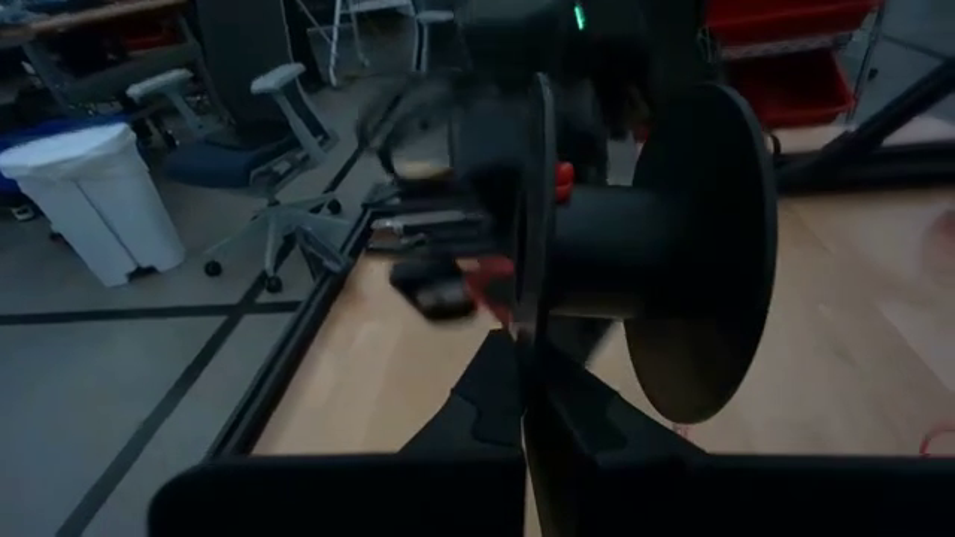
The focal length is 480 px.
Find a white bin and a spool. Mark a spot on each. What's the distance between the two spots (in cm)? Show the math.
White bin: at (78, 170), depth ≈ 180.5 cm
Spool: at (648, 254), depth ≈ 14.4 cm
Gap in the image plane ≈ 161.7 cm
Depth gap = 180.5 - 14.4 = 166.1 cm
Straight-line distance = √(gap in the image plane² + depth gap²) = √(161.7² + 166.1²) = 231.8 cm
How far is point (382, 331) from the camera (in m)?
0.440
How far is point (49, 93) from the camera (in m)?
2.589
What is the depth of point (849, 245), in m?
0.441
